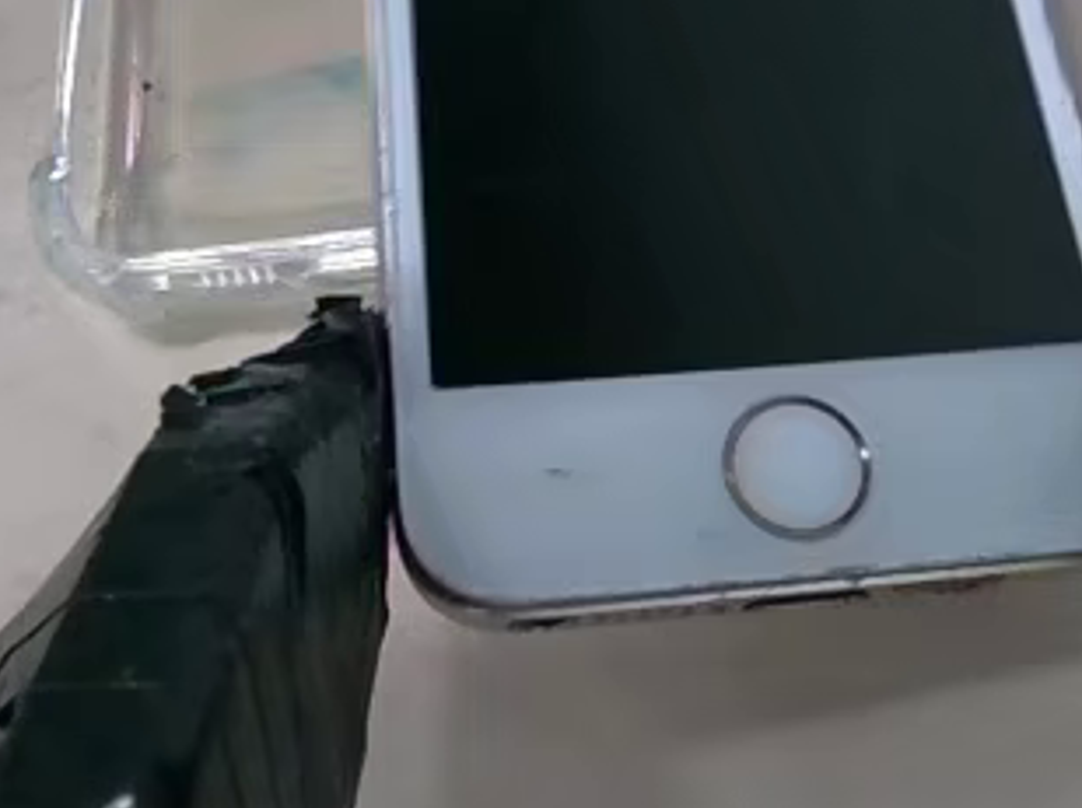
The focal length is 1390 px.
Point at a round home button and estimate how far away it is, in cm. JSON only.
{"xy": [800, 466], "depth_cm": 9.9}
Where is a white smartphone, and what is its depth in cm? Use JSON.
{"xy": [761, 309], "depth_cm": 10.4}
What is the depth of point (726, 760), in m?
0.11
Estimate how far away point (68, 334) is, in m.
0.13
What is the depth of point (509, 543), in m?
0.10
